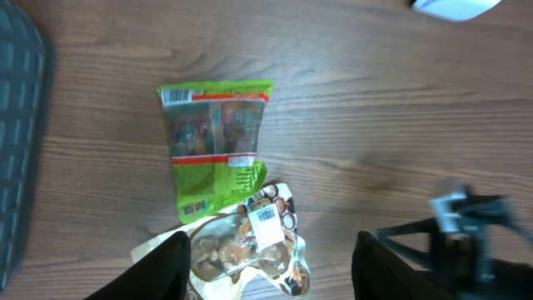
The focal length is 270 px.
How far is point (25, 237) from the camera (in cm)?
34.8
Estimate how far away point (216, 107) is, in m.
0.322
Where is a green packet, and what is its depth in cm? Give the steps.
Position in the image: (211, 109)
Edge pixels: (214, 81), (234, 203)
Apparent span = √((234 - 214)² + (203 - 81)²) = 124 px
Actual span ≈ 15.4 cm
Depth = focal length · actual span / apparent span = 270 · 15.4 / 124 = 33.5 cm
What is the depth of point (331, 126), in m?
0.383
